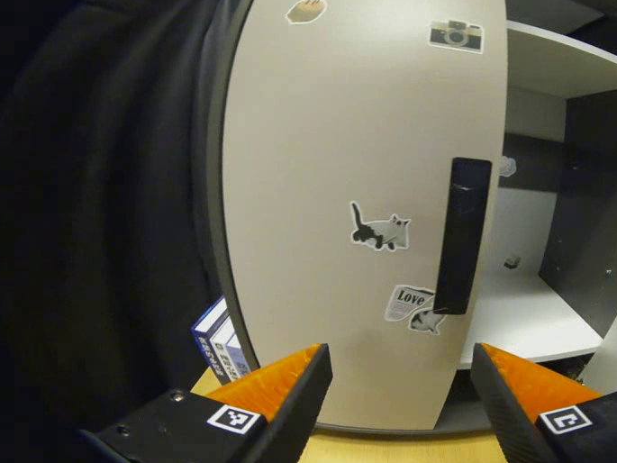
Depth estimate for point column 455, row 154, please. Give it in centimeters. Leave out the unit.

20.1

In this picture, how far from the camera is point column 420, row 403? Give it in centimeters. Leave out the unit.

32.7

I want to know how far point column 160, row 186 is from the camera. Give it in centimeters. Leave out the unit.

71.5

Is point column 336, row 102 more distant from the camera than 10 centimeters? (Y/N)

Y

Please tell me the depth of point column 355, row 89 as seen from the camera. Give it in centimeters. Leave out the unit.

21.0

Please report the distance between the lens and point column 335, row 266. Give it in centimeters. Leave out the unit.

26.7

